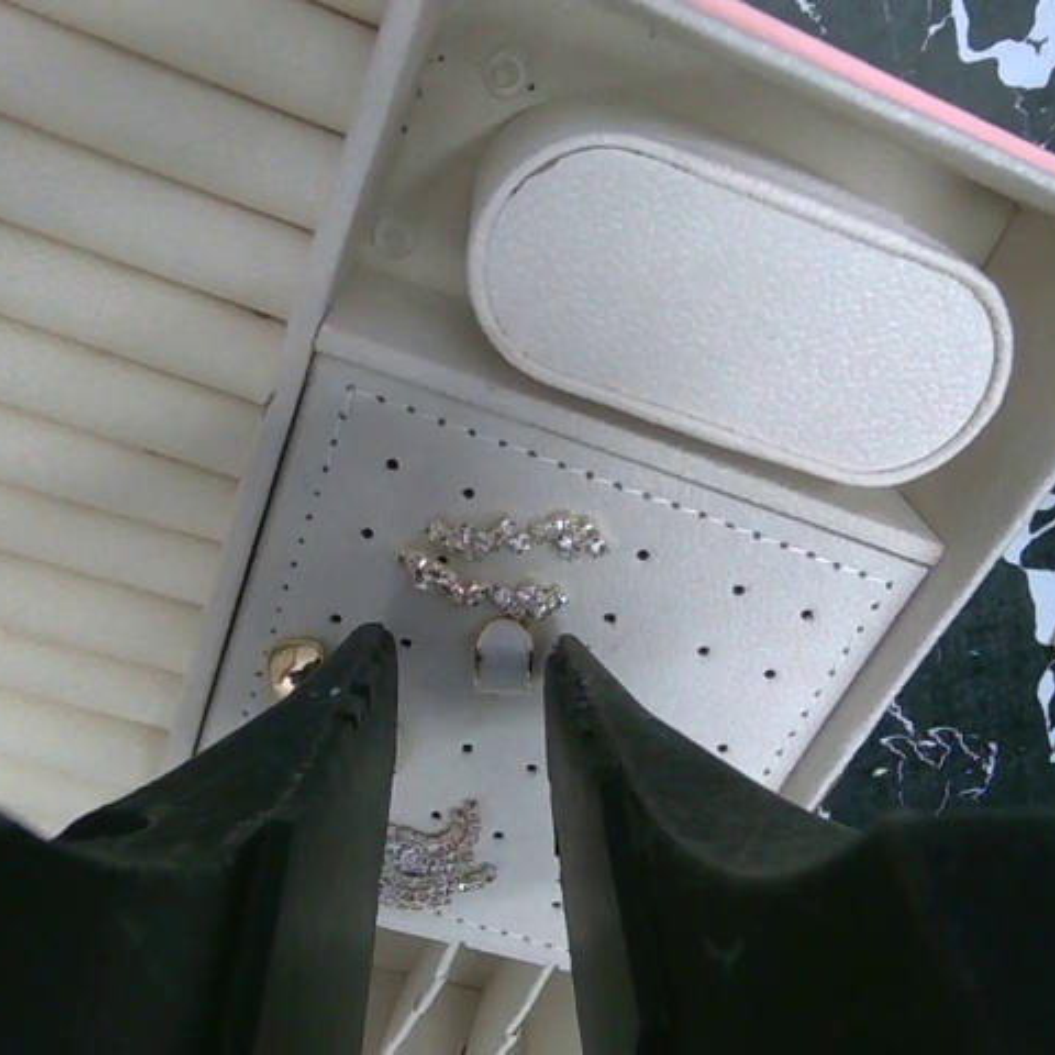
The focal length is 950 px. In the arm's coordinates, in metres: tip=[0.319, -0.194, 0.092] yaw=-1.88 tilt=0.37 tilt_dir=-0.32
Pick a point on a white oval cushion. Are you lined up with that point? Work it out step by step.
White oval cushion: at (695, 286)
Spot straight below the gripper: (466, 640)
Gap right in the image ≈ 0.028 m
Gap up in the image ≈ 0.058 m
Image right, in the arm's axes = (cos(yaw), sin(yaw)) = (cos(-1.88), sin(-1.88)) = (-0.304, -0.953)
Image up, in the arm's axes = (-sin(yaw), cos(yaw)) = (0.953, -0.304)
Move = gap right × image right + gap up × image up = 0.028 × (-0.304, -0.953) + 0.058 × (0.953, -0.304) = (0.047, -0.044) m
Goal = tip + move = (0.319, -0.194) + (0.047, -0.044) = (0.366, -0.238) m
Length of the move = √(0.047² + (-0.044)²) = 0.064 m
Lined up (within 0.02 m)? 0.064 ≥ 0.02, so no
